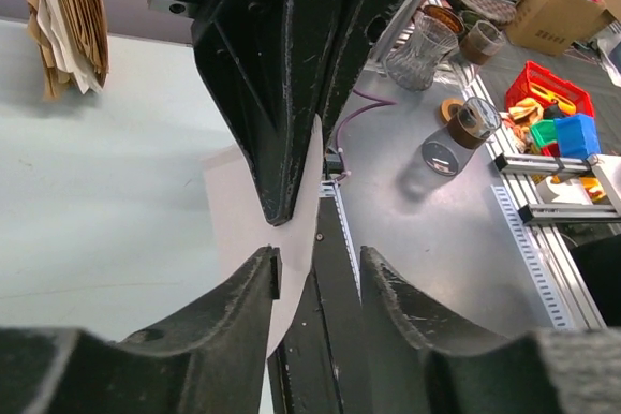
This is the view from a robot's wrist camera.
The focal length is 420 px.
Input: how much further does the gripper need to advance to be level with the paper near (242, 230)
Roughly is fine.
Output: Approx. 4cm.
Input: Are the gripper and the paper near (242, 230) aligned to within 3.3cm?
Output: No.
